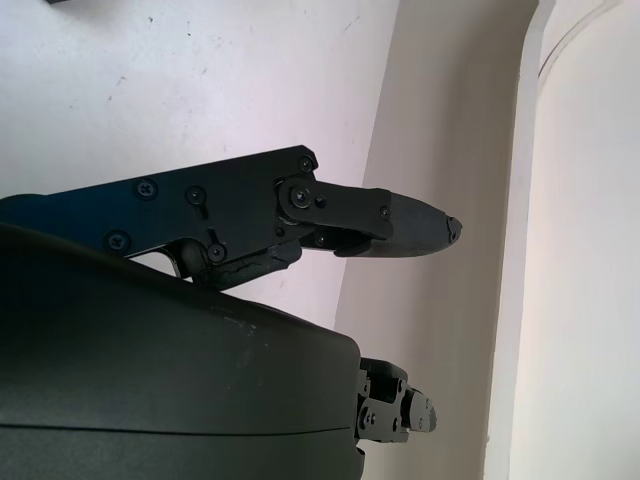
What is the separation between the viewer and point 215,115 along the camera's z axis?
0.290 meters

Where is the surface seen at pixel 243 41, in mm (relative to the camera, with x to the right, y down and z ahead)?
(-67, -157, 308)

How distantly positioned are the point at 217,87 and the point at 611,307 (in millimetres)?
657

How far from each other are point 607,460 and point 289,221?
0.712 metres

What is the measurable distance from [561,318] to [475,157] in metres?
0.307

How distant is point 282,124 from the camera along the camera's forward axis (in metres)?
0.368

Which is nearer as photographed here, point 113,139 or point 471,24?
point 113,139

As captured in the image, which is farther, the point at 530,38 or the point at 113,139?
the point at 530,38

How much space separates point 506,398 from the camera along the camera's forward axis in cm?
49.2

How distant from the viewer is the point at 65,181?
0.202 metres

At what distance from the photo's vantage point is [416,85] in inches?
29.67

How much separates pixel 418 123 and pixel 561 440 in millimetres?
577

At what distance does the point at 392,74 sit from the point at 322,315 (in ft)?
1.660

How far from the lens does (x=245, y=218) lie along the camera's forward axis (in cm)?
8.3

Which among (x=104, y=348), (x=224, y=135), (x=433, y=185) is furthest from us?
(x=433, y=185)

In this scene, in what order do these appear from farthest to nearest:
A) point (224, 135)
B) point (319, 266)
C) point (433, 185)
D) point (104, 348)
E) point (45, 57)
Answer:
point (433, 185) > point (319, 266) > point (224, 135) > point (45, 57) > point (104, 348)

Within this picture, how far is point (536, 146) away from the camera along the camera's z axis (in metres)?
0.704

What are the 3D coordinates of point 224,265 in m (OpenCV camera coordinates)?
(-0.022, 0.005, 0.083)

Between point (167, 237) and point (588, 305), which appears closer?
point (167, 237)

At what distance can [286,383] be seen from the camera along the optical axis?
0.077m

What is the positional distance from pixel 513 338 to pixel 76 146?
0.511 m

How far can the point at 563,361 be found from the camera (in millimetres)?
616

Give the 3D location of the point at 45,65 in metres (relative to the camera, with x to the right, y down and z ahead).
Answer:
(-0.136, -0.084, 0.187)
